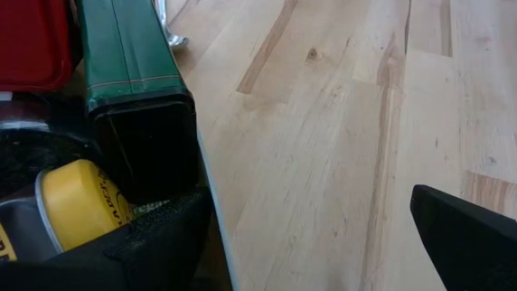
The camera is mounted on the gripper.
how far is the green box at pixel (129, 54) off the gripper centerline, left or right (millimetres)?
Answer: left: 55
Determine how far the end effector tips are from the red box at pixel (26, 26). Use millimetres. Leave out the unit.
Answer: 103
